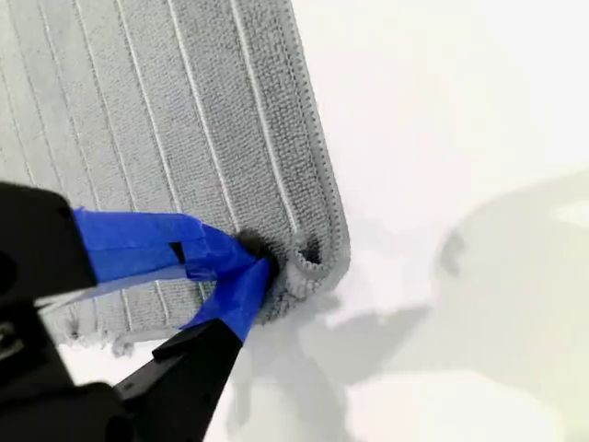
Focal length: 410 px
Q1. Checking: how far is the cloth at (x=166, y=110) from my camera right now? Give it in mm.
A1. Roughly 158 mm from the viewpoint.

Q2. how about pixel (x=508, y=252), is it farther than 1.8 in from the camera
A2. yes

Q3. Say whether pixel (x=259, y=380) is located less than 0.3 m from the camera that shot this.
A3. yes

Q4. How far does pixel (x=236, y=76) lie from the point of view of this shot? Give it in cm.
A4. I'd estimate 14.0 cm.

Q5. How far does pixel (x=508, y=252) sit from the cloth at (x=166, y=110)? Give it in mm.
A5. Straight line: 126 mm.

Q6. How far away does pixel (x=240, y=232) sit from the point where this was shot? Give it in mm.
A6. It's about 147 mm away.

